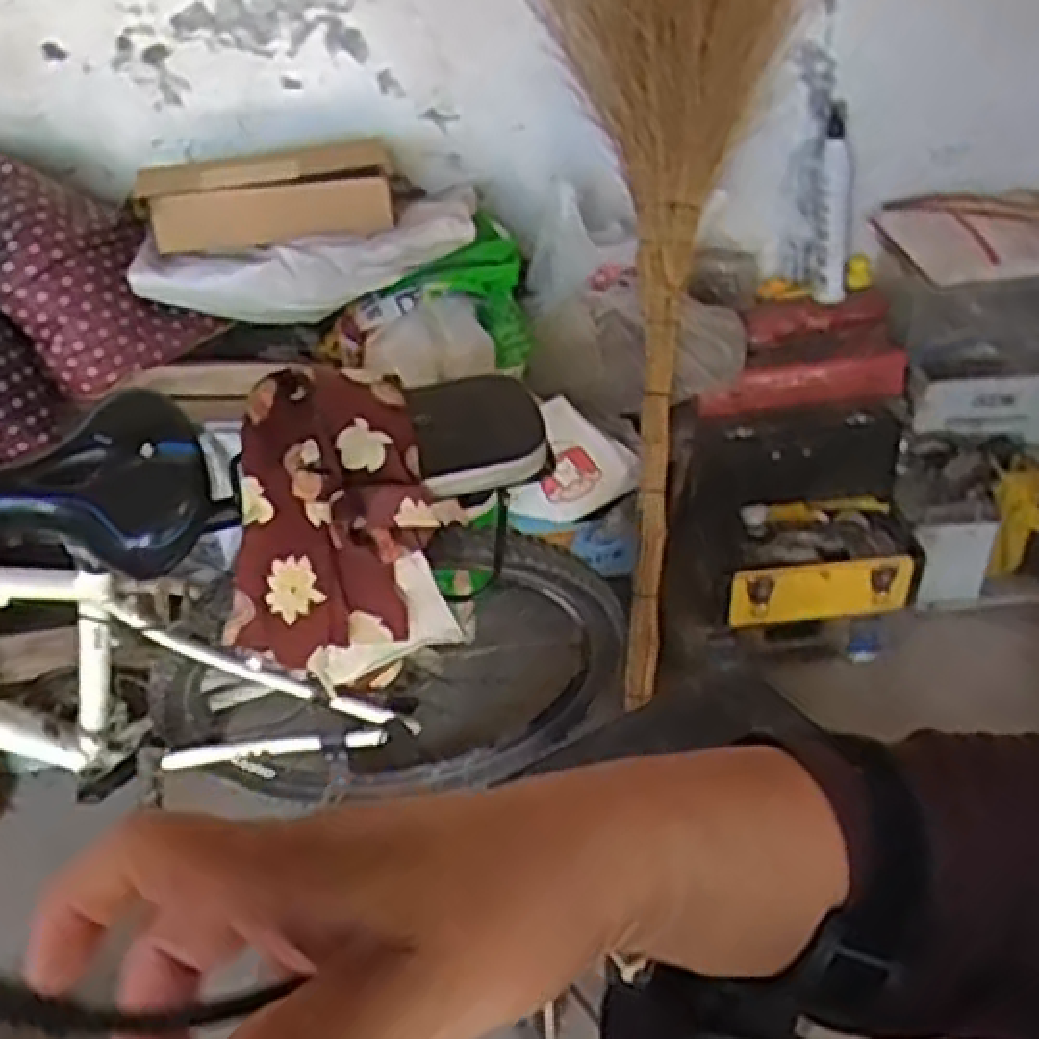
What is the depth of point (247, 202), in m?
1.577
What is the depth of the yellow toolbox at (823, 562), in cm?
188.9
